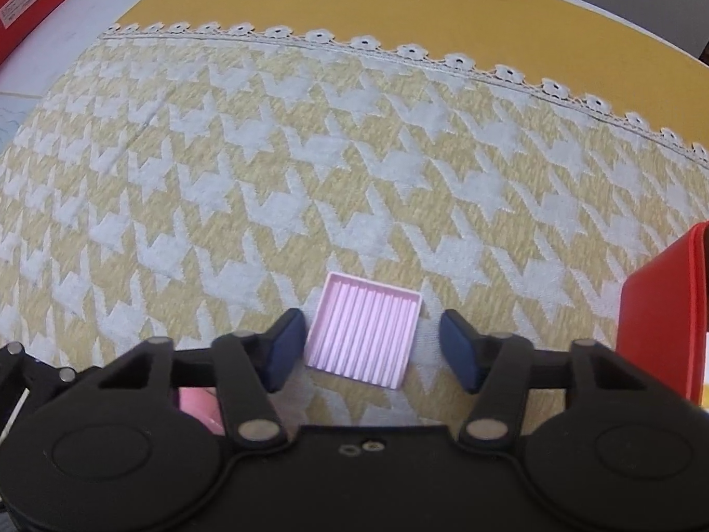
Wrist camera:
the small pink ribbed square tray z distance from camera (centimetres): 16.0
